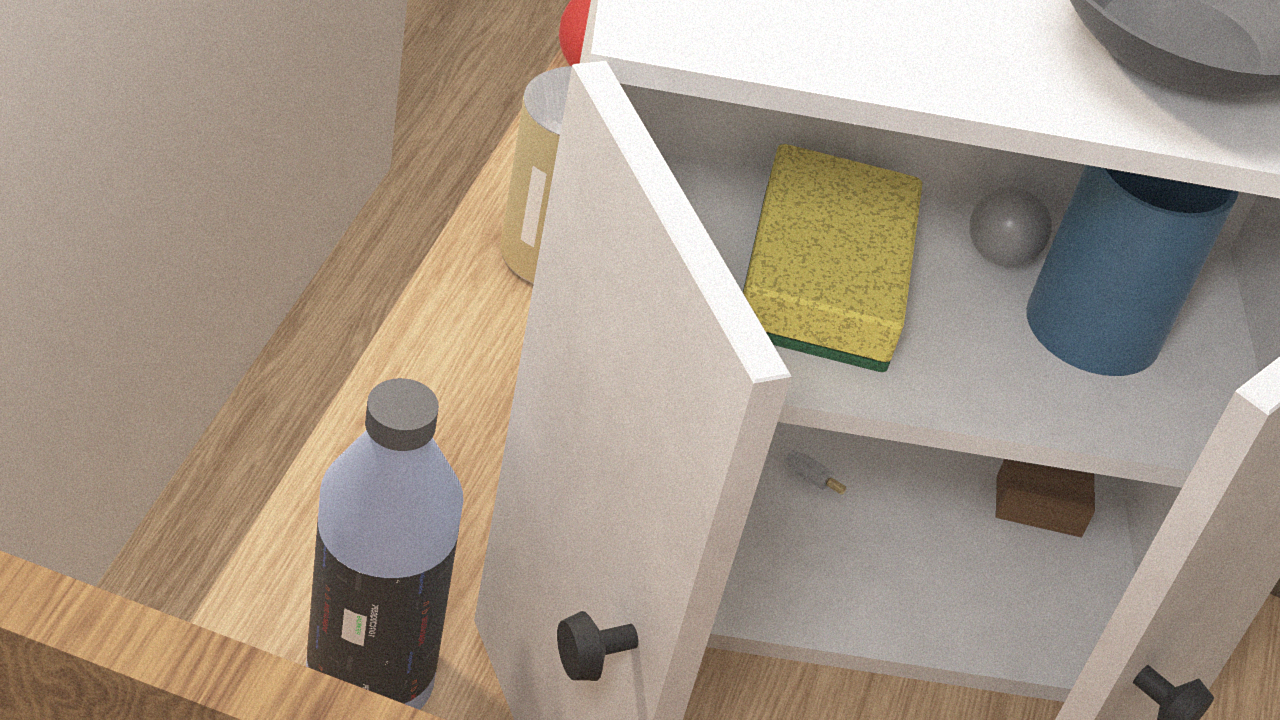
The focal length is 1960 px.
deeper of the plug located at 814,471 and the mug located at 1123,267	plug
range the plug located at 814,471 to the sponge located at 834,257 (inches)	8
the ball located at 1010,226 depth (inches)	37
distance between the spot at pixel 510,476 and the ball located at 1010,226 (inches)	11
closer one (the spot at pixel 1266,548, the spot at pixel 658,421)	spot at pixel 658,421
